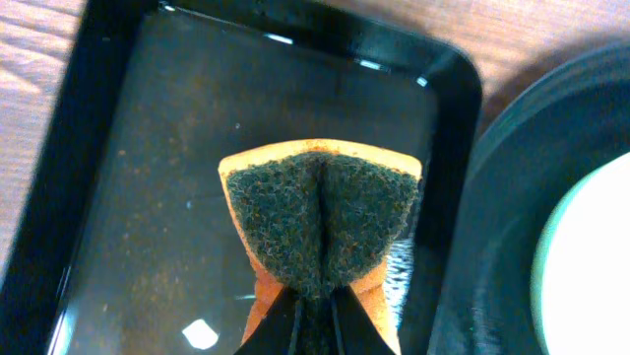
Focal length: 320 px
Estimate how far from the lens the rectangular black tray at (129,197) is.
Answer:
About 16.9 cm.
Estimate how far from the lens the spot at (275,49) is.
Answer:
About 18.3 cm.
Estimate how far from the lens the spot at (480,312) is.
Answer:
About 19.6 cm.
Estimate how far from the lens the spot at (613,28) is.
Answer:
About 22.1 cm.
